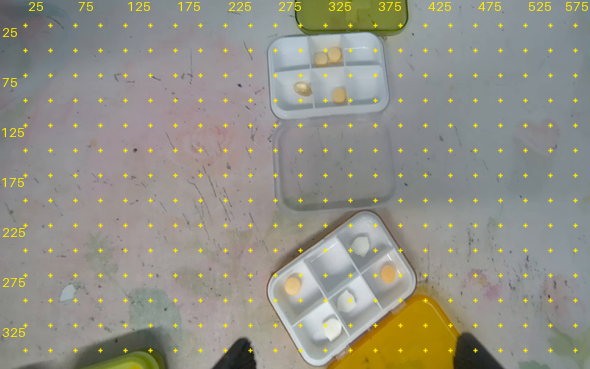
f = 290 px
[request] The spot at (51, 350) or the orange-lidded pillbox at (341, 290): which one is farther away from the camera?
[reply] the spot at (51, 350)
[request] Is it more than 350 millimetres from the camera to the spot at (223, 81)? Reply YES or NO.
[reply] NO
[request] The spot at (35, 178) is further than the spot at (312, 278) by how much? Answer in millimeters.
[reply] 51 millimetres
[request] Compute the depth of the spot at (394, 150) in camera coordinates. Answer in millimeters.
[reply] 241 millimetres
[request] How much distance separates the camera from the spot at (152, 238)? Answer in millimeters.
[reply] 250 millimetres
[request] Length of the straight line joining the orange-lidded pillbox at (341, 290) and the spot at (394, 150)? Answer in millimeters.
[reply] 115 millimetres
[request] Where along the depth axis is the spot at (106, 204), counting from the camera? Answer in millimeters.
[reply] 259 millimetres
